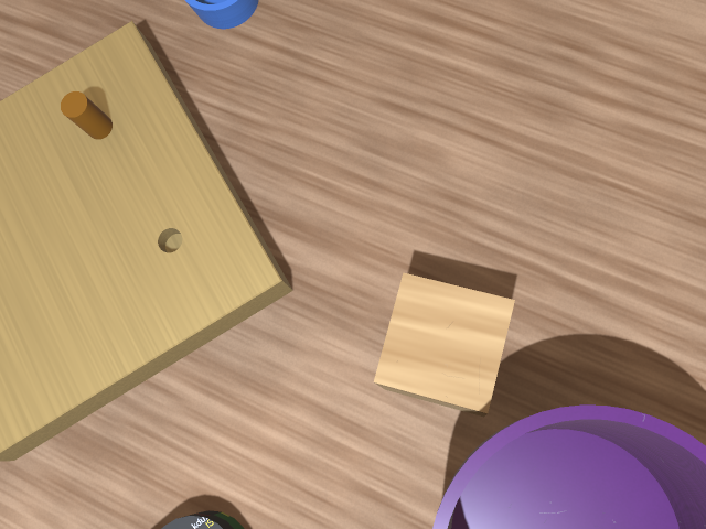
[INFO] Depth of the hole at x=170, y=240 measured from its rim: 0.8 centimetres
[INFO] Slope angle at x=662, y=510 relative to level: 0 degrees
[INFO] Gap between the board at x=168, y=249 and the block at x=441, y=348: 4.4 centimetres
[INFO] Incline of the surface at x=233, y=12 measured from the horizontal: 84 degrees
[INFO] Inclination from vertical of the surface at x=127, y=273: 90 degrees
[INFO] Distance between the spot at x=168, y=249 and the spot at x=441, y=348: 11.4 centimetres
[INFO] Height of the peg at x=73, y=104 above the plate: 2.1 centimetres
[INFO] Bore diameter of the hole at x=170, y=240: 0.9 centimetres
